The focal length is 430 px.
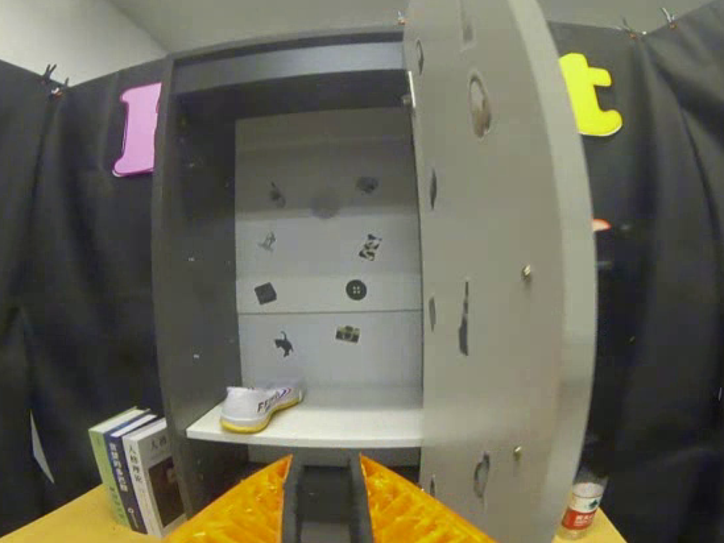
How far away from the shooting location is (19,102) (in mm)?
905

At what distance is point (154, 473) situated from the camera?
1.985 feet

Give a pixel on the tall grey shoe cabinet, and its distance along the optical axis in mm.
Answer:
(194, 257), 621 mm

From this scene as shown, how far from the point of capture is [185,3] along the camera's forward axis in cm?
162.9

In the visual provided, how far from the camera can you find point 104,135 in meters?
0.983

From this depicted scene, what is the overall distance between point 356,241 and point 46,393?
93.8cm

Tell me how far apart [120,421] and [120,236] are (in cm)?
55.3

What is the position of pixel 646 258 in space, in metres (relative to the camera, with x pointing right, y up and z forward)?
(0.638, 0.039, 0.817)

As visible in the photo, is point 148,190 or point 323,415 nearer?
point 323,415

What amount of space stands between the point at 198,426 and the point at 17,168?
1.017m

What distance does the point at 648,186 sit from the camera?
82.3 cm

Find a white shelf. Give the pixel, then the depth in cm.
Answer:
(331, 426), 56.2 cm

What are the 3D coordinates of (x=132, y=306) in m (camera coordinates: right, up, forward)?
(-0.563, -0.095, 0.957)

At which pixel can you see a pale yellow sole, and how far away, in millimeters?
[260, 407], 526 millimeters

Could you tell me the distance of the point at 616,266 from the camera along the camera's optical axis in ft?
2.754

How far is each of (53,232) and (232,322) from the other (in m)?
0.651

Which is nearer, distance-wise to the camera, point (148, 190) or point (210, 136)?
point (210, 136)

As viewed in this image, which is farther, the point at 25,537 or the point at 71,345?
the point at 71,345

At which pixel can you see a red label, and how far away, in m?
(580, 508), 0.564 m

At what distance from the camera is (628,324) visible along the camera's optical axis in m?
0.823

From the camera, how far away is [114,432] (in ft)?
1.970
